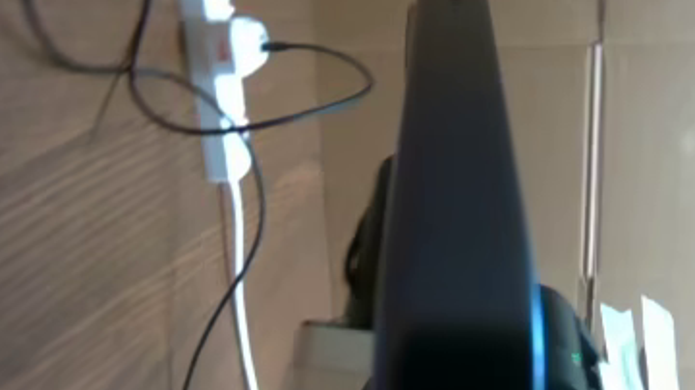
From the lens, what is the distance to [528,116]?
0.991 metres

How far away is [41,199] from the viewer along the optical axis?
0.390 metres

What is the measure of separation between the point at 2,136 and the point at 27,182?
3.2cm

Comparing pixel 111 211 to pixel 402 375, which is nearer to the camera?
pixel 402 375

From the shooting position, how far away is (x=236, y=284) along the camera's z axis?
66.4cm

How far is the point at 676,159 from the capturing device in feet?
3.157

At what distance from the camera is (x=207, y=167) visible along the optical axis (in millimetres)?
608

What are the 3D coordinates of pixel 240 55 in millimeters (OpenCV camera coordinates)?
(-92, -122, 560)

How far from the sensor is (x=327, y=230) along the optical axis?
1.085 meters

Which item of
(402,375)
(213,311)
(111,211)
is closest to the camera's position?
(402,375)

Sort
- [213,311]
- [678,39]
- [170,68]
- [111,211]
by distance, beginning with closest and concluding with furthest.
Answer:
1. [111,211]
2. [170,68]
3. [213,311]
4. [678,39]

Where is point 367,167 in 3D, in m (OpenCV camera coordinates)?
(0.036, -0.047, 1.053)

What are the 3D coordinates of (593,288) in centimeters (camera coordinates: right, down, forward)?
(42.3, 16.1, 104.1)

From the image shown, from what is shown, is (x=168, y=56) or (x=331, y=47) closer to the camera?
(x=168, y=56)

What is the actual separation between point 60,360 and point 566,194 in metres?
0.817

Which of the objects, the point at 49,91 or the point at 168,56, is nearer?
the point at 49,91

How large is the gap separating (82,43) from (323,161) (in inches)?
25.60

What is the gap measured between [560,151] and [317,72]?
414 mm

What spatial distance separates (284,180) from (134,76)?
38.8cm

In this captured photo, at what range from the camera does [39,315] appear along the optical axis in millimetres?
388

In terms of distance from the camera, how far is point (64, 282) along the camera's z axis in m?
0.409

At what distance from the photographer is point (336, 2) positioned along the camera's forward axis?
1.003 meters

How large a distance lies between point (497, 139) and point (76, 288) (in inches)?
15.82
